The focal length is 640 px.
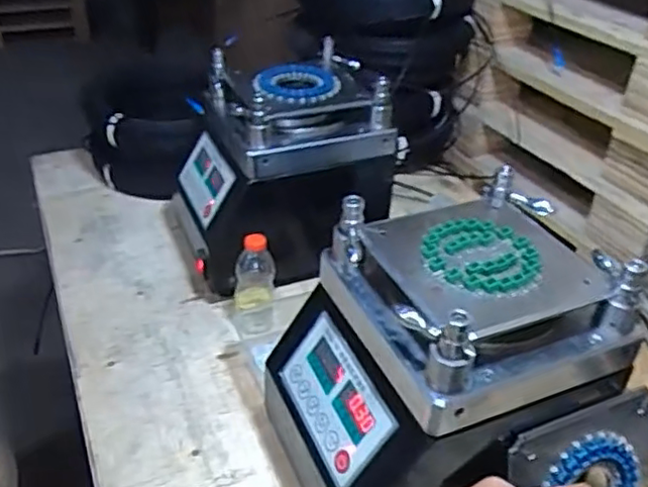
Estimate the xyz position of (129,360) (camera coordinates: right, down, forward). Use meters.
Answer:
(-0.255, 0.153, 0.845)

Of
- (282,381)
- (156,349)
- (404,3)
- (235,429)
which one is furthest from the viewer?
(404,3)

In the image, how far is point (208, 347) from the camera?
2.811 feet

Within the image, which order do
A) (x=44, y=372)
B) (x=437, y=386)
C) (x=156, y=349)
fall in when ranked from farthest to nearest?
(x=44, y=372) → (x=156, y=349) → (x=437, y=386)

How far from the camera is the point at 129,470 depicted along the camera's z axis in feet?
2.279

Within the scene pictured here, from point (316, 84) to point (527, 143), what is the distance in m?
0.523

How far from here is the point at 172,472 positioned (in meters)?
0.700

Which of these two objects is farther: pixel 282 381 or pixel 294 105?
pixel 294 105

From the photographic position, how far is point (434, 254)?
575 millimetres

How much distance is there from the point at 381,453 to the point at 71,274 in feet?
2.003

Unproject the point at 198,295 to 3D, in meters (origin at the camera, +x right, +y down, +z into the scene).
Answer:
(-0.186, 0.077, 0.953)

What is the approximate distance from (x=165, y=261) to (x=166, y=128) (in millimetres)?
214

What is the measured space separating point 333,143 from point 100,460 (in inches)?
18.95

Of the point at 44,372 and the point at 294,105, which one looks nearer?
the point at 294,105

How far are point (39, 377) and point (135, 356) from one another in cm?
128.7

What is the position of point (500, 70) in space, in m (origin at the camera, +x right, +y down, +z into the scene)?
(0.346, -0.340, 1.263)

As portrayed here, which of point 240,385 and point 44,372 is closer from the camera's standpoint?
point 240,385

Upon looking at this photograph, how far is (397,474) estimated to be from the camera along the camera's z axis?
53.1 centimetres

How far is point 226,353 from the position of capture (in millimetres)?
854

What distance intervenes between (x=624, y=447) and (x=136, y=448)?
0.508 metres

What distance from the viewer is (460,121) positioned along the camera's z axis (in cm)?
135.9

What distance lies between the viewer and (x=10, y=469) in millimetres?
1286

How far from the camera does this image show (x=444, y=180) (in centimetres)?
125.2
